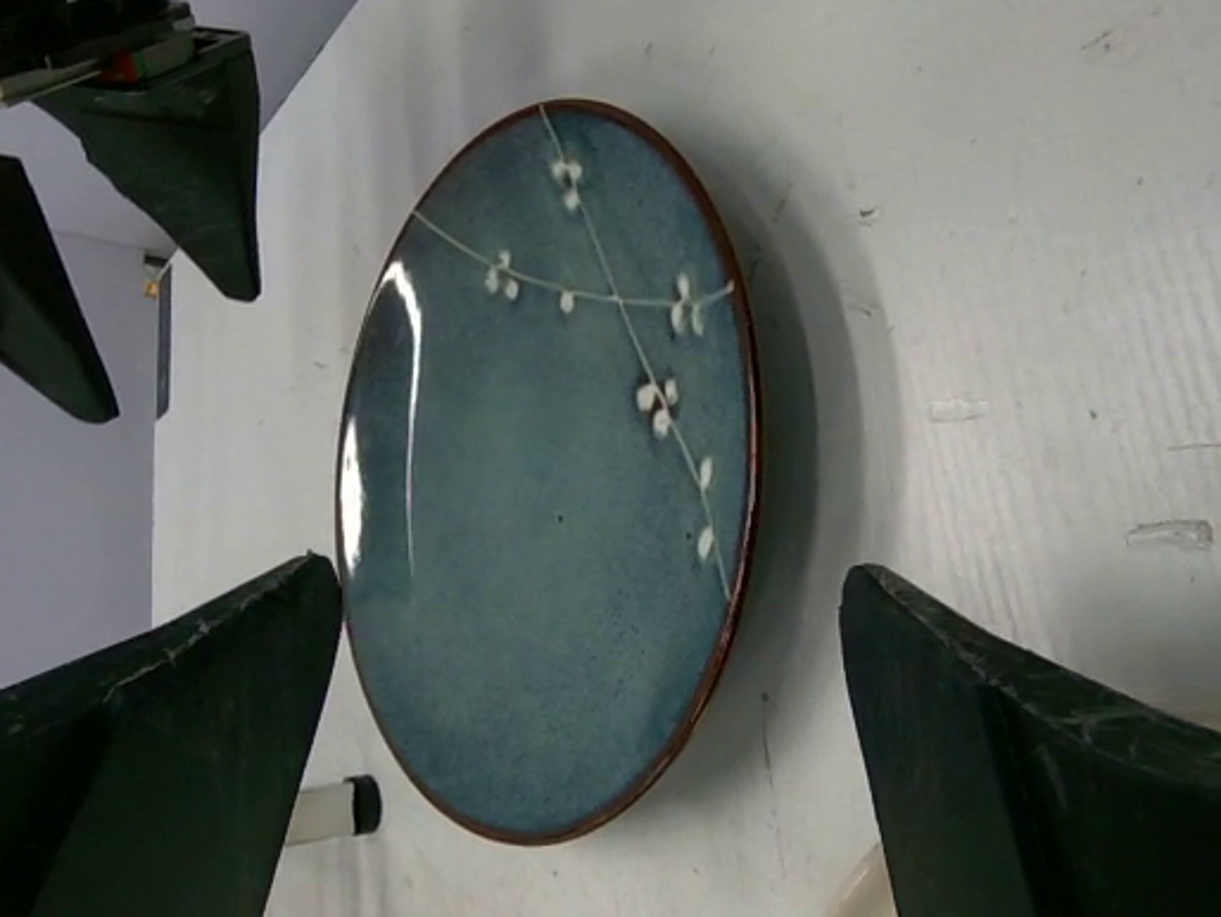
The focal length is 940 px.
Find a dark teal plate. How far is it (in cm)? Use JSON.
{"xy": [549, 469], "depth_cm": 28.4}
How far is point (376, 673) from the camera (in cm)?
32.6
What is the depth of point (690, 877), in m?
0.242
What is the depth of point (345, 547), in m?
0.349
